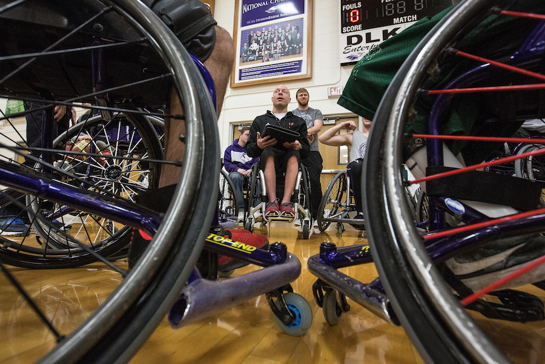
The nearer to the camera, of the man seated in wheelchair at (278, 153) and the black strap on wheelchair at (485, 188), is the black strap on wheelchair.
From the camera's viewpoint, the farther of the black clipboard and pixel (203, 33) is the black clipboard.
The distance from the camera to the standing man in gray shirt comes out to 12.4 feet.
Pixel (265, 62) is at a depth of 16.4 feet.
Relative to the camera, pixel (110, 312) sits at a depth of 1.9 feet.
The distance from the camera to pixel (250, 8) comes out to 17.2 feet.
